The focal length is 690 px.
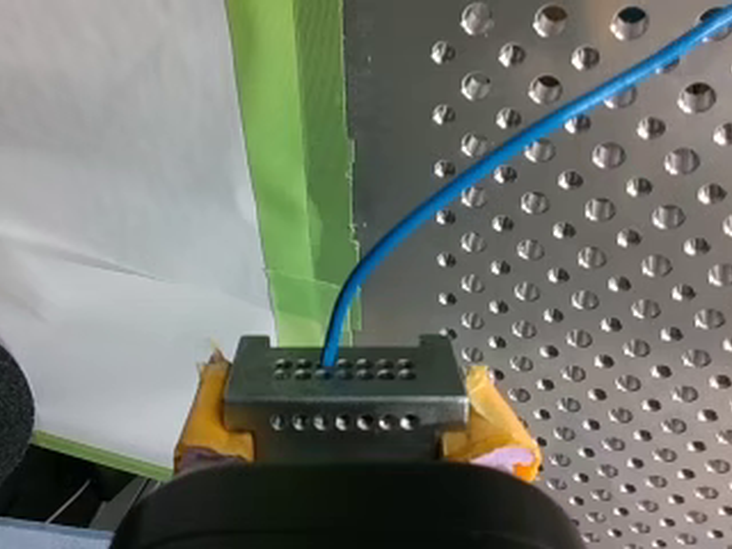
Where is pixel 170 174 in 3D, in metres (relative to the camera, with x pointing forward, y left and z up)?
(0.291, 0.083, 0.042)

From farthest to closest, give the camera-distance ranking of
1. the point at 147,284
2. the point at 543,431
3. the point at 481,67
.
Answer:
the point at 147,284 → the point at 543,431 → the point at 481,67

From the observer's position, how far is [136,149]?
29.0 centimetres

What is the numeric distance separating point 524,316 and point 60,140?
0.716ft

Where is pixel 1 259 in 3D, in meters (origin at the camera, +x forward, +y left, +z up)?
(0.406, 0.219, 0.009)

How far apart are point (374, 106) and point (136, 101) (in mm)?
103

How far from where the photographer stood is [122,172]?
0.304 metres

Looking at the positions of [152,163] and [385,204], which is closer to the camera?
[385,204]

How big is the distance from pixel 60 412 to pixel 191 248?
0.828 feet

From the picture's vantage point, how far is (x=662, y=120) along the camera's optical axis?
203 millimetres

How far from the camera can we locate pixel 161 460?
48.2 centimetres

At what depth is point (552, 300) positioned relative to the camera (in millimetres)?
260

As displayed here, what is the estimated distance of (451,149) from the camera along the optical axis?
231 millimetres

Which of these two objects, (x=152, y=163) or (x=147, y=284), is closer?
(x=152, y=163)

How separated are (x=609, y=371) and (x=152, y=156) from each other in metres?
0.206

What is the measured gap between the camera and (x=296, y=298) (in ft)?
1.012

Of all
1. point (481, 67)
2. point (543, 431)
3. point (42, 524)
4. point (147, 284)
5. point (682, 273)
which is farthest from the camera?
point (42, 524)

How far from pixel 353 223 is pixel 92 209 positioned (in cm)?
14.4

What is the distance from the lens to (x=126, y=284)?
0.361 metres

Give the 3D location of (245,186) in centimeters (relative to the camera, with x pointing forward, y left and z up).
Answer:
(27.5, 4.8, 3.5)

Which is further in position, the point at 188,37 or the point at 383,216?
the point at 383,216

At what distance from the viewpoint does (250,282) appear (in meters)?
0.315

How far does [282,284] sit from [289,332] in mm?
32
